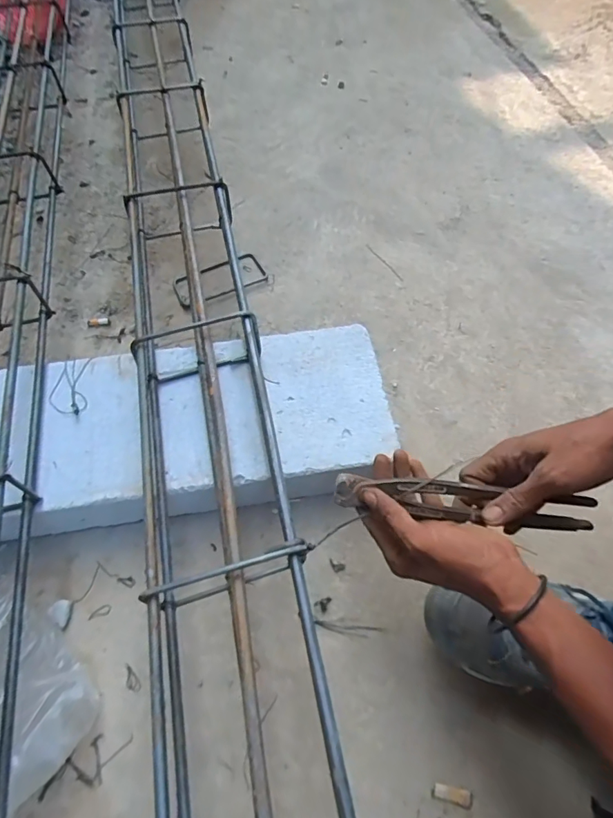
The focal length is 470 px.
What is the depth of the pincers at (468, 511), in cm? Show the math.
Edge pixels: (335, 485), (594, 507)
Real span ≈ 22.6 cm
Span in pixels = √((594 − 335)² + (507 − 485)²) = 260 px
Distance = focal length × real span ÷ span in pixels = 470 × 22.6 ÷ 260 = 40.9 cm
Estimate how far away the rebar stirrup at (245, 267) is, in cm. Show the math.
Edge pixels: (175, 296), (262, 266)
Real span ≈ 14.8 cm
Span in pixels = √((262 − 175)² + (296 − 266)²) = 92 px
Distance = focal length × real span ÷ span in pixels = 470 × 14.8 ÷ 92 = 75.6 cm
